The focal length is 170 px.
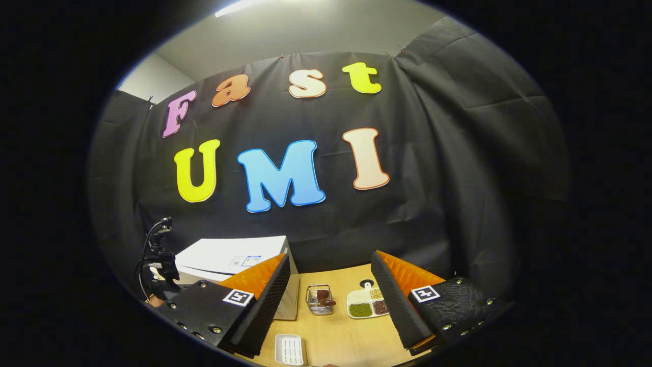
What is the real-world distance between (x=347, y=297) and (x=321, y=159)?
606 millimetres

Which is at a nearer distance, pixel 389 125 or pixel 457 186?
pixel 457 186

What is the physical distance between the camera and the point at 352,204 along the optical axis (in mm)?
688

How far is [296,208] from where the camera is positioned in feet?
2.191

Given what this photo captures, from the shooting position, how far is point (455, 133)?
0.499m

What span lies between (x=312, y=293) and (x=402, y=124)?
0.882 metres

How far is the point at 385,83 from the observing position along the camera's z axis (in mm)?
679

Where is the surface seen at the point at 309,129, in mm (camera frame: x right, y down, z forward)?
(-75, -280, 666)

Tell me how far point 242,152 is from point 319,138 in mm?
345

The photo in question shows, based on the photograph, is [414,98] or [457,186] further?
[414,98]

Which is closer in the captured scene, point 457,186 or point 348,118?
point 457,186

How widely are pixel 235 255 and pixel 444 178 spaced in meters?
0.881

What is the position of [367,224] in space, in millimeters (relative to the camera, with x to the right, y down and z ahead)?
(174, 185, 685)

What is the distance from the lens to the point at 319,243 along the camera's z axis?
2.194ft

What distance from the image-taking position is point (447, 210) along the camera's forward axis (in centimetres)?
59.0

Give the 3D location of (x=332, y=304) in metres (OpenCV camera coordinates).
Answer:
(0.012, 0.294, 0.272)

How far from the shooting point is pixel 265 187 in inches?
25.69

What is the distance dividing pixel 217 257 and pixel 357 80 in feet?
3.470

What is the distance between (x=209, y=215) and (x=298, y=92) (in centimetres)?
78.2

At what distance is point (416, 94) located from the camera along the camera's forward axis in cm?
63.9

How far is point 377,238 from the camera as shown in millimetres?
677
